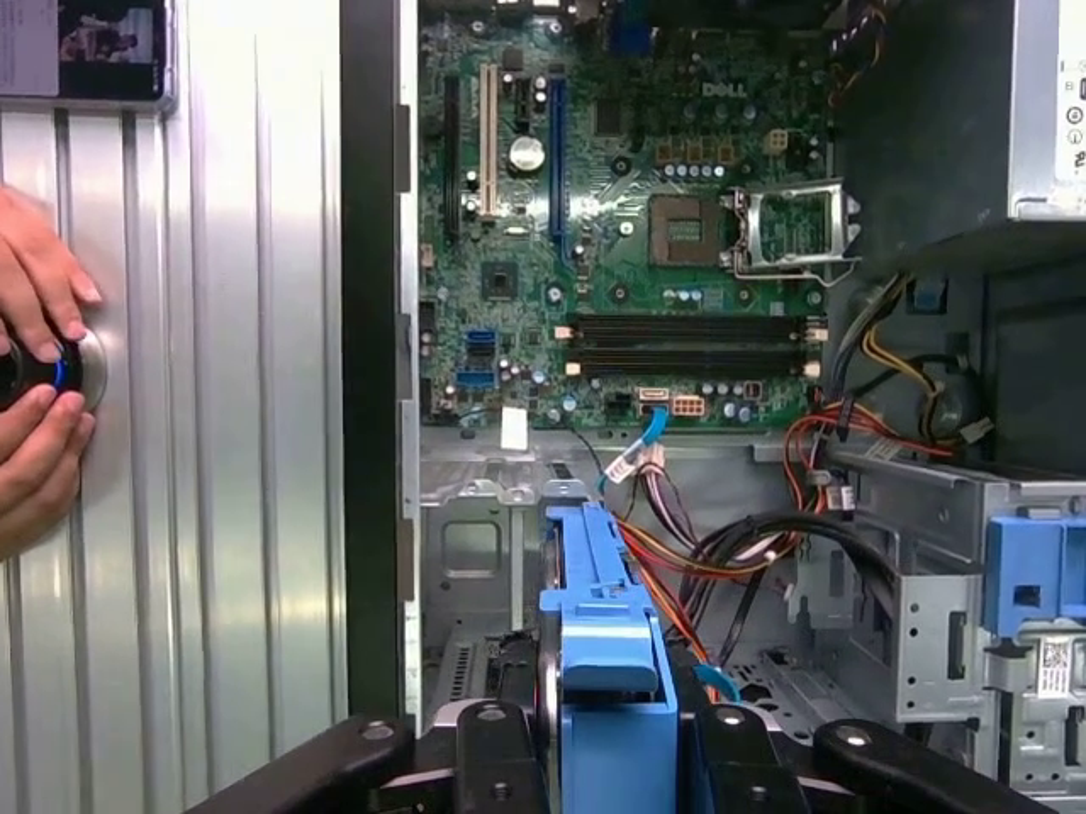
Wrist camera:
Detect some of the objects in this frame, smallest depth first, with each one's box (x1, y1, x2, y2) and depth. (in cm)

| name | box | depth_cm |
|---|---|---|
| smartphone | [0, 0, 175, 110] | 38.5 |
| green computer motherboard | [419, 17, 830, 431] | 40.0 |

